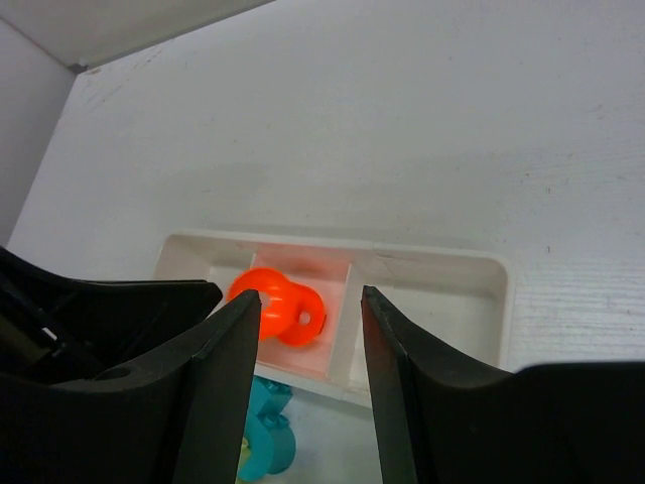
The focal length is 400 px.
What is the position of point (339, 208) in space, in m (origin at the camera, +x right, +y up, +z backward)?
(0.013, 0.032, -0.353)

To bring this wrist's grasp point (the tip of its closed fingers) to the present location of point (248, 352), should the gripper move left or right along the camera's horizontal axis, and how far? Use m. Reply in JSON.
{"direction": "left", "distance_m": 0.019}

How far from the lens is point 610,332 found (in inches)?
9.26

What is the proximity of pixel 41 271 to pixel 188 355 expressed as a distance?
4.89 inches

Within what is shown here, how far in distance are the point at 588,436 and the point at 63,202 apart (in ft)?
2.217

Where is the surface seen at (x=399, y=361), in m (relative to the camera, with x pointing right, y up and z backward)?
(0.015, -0.024, -0.080)

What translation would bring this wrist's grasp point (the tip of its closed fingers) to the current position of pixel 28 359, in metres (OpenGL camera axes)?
(-0.115, -0.027, -0.011)

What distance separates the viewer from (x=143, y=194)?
491 millimetres

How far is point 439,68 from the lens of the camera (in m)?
0.357

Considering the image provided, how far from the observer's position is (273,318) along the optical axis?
27.8cm

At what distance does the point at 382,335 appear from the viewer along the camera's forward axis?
0.329 feet

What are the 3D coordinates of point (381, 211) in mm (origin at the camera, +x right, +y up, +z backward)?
(47, 28, -333)

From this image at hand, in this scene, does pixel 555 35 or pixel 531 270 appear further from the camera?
pixel 555 35

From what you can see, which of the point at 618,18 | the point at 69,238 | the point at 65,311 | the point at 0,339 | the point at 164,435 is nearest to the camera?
the point at 164,435

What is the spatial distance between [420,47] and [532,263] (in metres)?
0.232

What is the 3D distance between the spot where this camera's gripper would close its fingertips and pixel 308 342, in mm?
176

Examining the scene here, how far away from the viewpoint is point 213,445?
0.090m

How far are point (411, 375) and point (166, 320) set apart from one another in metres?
0.178

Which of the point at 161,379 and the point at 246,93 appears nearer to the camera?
the point at 161,379

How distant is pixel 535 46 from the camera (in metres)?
0.322

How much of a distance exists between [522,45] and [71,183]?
0.600 m

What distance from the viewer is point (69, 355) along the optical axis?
17.0 centimetres

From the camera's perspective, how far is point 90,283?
185mm

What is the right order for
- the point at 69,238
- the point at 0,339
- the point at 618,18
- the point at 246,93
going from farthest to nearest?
the point at 69,238 > the point at 246,93 > the point at 618,18 > the point at 0,339

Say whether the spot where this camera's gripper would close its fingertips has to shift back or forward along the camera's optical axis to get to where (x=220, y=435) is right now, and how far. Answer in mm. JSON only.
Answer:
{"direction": "back", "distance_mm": 54}

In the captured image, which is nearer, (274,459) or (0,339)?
(0,339)

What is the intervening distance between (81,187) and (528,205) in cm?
57.1
